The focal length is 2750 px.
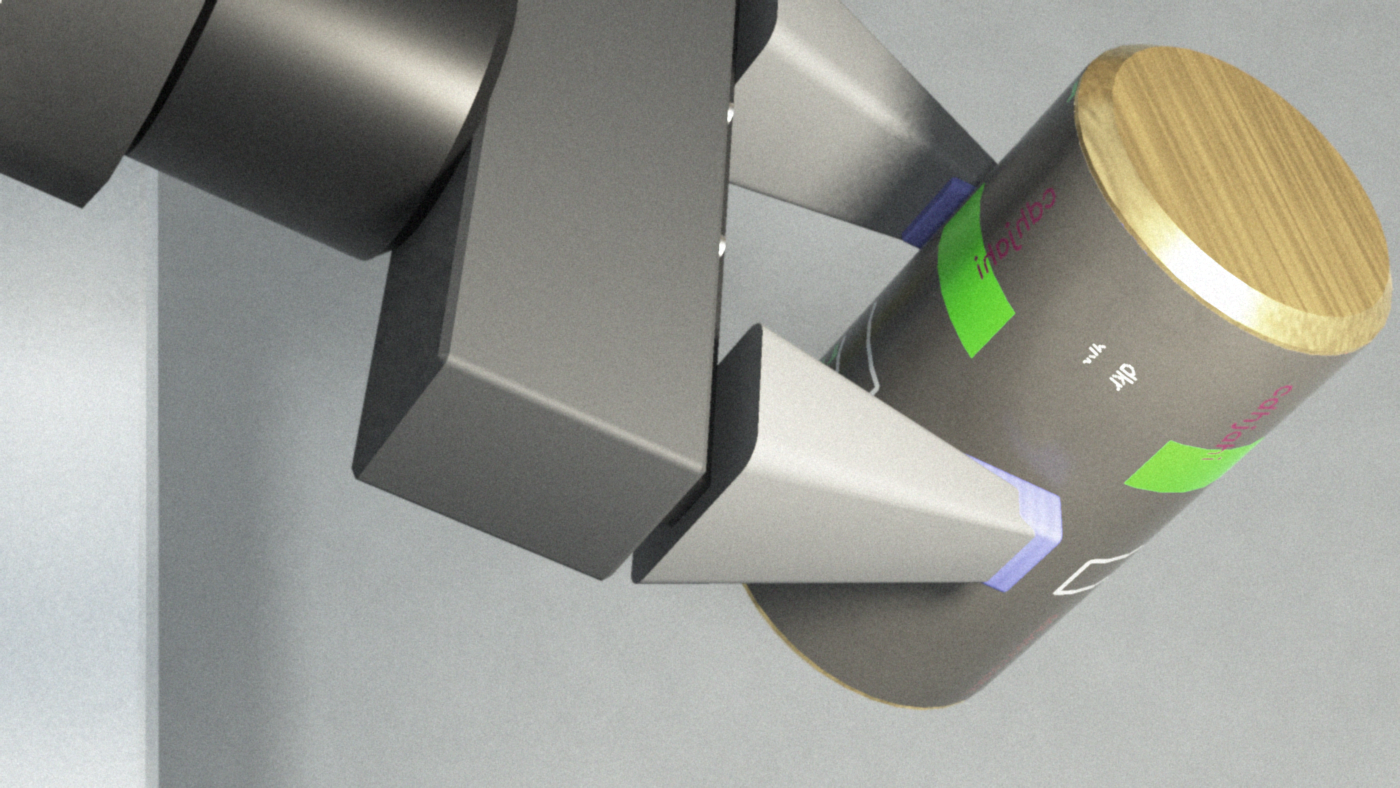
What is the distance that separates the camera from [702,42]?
18.88 inches

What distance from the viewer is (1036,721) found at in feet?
4.99

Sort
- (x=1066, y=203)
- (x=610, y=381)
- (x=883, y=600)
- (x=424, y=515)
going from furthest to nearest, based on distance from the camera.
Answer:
1. (x=424, y=515)
2. (x=883, y=600)
3. (x=1066, y=203)
4. (x=610, y=381)

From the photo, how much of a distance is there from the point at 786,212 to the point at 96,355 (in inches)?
33.93

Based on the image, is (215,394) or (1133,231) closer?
(1133,231)

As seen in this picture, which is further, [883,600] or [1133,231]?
[883,600]

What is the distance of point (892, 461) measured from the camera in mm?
440

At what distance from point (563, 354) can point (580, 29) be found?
0.247 feet

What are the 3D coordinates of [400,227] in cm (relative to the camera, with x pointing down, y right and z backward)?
(-2.6, -4.8, -43.8)

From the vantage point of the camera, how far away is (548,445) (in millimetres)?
411

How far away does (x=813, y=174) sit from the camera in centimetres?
51.0

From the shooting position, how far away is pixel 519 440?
0.41 meters

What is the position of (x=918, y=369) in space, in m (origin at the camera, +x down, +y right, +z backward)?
(-0.004, 0.038, -0.474)

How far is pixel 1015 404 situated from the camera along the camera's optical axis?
0.46 m

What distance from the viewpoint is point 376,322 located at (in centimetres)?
164.0

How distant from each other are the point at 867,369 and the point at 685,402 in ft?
0.24

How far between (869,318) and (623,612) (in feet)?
3.49

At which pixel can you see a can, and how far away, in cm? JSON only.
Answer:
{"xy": [1100, 345], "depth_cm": 44.8}
